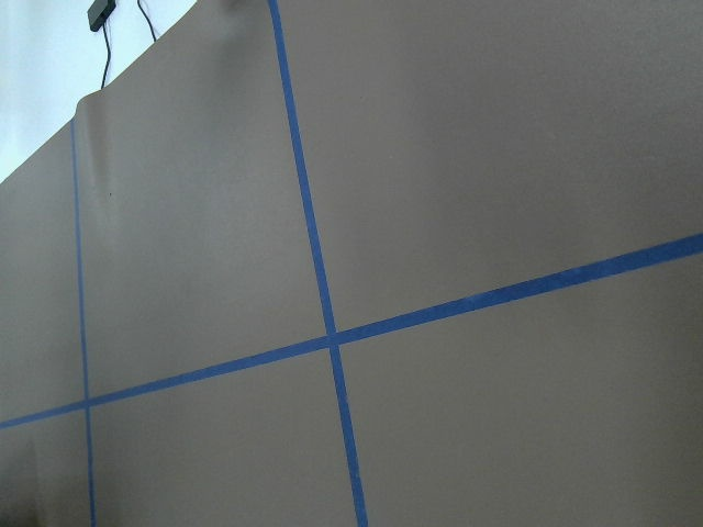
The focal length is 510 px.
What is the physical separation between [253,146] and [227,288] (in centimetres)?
14.0

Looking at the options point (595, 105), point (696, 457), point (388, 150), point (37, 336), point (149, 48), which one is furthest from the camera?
point (37, 336)

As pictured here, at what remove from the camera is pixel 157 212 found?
1.890ft

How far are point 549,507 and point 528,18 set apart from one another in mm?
313

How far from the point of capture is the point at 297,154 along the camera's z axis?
45.4cm

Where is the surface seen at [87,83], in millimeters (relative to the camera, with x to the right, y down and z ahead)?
(-486, -327, 928)

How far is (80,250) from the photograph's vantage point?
26.55 inches

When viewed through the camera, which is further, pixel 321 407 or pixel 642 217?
pixel 321 407

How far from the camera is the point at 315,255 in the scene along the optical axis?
0.431m

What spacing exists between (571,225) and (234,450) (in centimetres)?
35.1

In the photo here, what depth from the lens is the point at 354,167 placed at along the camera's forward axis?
41.5 centimetres

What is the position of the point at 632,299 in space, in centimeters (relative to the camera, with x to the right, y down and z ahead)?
(16.0, 2.1, 28.9)

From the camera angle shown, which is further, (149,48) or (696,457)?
(149,48)

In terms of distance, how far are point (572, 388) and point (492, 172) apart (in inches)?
5.78

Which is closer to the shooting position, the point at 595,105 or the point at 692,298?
the point at 692,298

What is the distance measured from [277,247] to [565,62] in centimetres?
27.0

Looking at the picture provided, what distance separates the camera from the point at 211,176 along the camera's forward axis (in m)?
0.524

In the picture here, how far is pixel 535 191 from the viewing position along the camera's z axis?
1.070 ft

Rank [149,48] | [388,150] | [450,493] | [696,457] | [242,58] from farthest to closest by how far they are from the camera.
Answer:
1. [149,48]
2. [242,58]
3. [388,150]
4. [450,493]
5. [696,457]

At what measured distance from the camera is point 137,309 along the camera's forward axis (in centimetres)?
58.4

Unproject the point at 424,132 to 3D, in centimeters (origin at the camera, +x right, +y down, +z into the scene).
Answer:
(5.4, -9.7, 37.8)

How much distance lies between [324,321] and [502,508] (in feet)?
0.615

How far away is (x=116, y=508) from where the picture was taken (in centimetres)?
57.4
